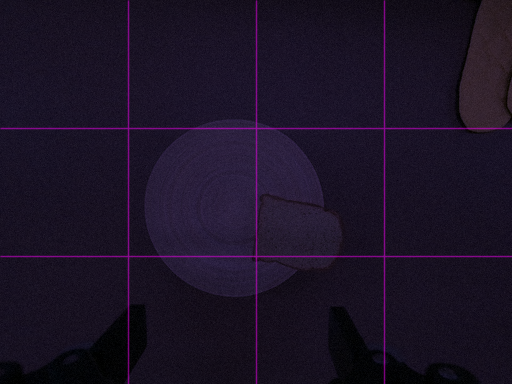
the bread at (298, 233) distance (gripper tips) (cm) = 35.0
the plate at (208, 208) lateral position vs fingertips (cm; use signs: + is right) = -7.9
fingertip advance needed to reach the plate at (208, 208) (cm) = 38.5
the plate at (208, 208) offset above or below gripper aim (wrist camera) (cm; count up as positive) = +0.6
